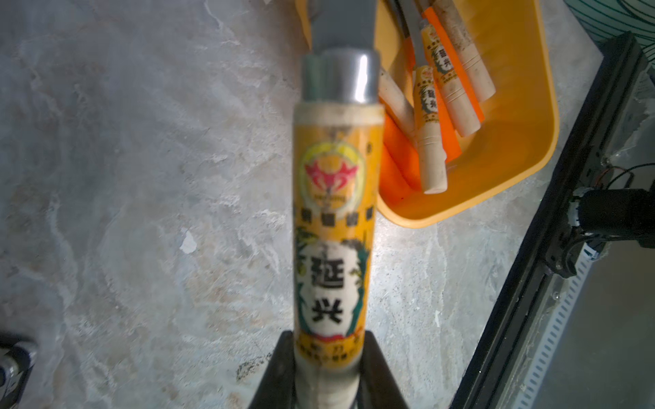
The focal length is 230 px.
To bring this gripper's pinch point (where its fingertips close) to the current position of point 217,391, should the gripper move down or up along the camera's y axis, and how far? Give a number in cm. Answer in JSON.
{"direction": "down", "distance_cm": 12.8}

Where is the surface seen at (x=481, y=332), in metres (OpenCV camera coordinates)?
(0.231, 0.170, 0.334)

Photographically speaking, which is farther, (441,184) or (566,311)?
(566,311)

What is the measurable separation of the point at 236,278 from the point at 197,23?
23.9 centimetres

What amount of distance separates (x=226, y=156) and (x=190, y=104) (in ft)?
0.18

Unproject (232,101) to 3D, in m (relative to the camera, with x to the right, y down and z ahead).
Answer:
(-0.092, -0.102, 0.233)

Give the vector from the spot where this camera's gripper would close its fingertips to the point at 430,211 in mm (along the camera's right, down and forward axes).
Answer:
(106, -48, 131)

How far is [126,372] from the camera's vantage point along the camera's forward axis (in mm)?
215

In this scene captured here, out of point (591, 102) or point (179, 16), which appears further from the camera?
point (591, 102)

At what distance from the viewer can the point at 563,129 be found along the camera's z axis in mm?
365

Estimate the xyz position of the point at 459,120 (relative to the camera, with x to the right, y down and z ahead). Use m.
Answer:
(0.168, -0.102, 0.283)

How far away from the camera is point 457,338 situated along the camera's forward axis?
0.32 metres

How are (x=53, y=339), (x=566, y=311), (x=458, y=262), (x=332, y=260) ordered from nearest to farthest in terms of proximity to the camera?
(x=332, y=260) → (x=53, y=339) → (x=458, y=262) → (x=566, y=311)

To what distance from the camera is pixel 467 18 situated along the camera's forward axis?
0.981 feet

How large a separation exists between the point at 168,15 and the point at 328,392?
0.30 m

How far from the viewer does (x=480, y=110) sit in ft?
1.00

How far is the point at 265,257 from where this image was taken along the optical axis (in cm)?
24.8

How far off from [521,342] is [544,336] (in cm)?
4.7

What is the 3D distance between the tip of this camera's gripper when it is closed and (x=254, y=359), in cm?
19.9

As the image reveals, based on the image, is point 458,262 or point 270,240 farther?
point 458,262

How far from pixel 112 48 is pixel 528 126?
0.45 m

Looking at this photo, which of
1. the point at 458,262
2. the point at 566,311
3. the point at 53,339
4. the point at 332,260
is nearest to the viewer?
the point at 332,260

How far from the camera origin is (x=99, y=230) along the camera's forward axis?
207 mm

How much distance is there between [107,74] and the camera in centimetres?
20.5

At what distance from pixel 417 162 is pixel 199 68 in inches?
9.81

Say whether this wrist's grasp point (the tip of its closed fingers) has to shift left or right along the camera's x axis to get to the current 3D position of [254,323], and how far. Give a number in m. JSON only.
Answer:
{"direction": "left", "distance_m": 0.074}

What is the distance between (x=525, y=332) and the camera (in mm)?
353
